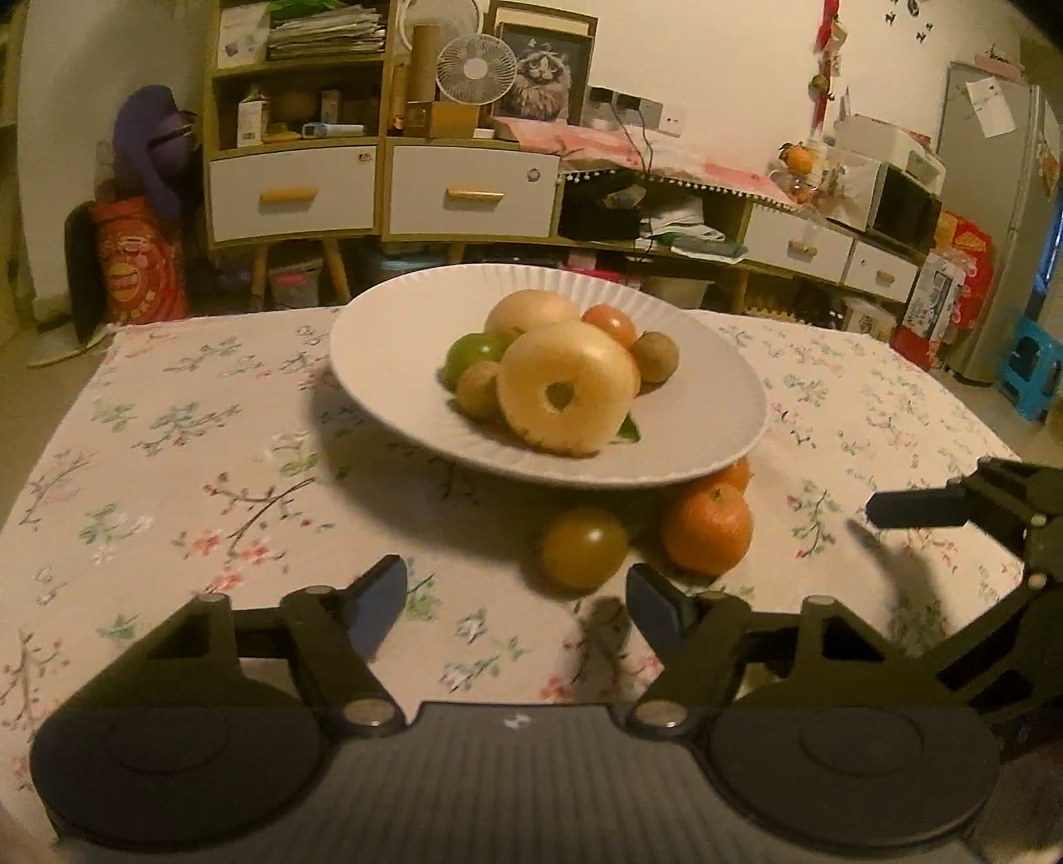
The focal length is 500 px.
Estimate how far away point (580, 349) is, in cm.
17.4
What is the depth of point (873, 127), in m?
1.039
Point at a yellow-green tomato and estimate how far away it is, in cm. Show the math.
Position in the image: (584, 544)
Endpoints: (565, 586), (603, 510)
Size in pixels = √((603 − 565)² + (586 − 510)²) = 85 px
Actual size ≈ 2.9 cm
Distance = focal length × actual size ÷ size in pixels = 500 × 2.9 ÷ 85 = 17.1 cm
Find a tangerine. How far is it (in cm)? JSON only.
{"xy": [706, 532], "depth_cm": 16.9}
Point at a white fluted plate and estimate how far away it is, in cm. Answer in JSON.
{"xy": [392, 334], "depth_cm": 24.2}
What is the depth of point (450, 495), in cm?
19.9
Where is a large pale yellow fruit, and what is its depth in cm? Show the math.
Position in the image: (563, 379)
Endpoints: (505, 354), (623, 419)
Size in pixels = √((623 − 505)² + (419 − 354)²) = 135 px
Actual size ≈ 5.0 cm
Distance = focal length × actual size ÷ size in pixels = 500 × 5.0 ÷ 135 = 18.5 cm
